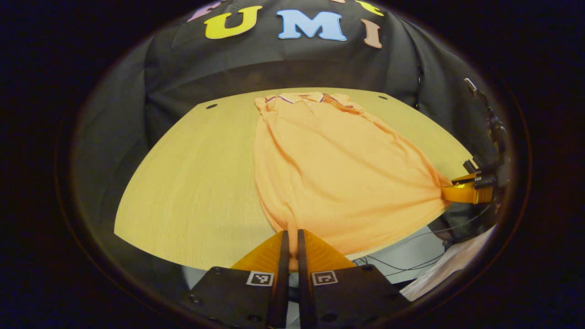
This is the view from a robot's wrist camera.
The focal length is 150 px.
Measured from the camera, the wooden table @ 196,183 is 21.4 cm away.
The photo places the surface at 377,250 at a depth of 12.4 cm.
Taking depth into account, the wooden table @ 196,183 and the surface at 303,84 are 75.6 cm apart.
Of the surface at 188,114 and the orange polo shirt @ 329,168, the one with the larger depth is the surface at 188,114.
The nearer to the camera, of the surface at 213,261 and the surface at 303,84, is the surface at 213,261.
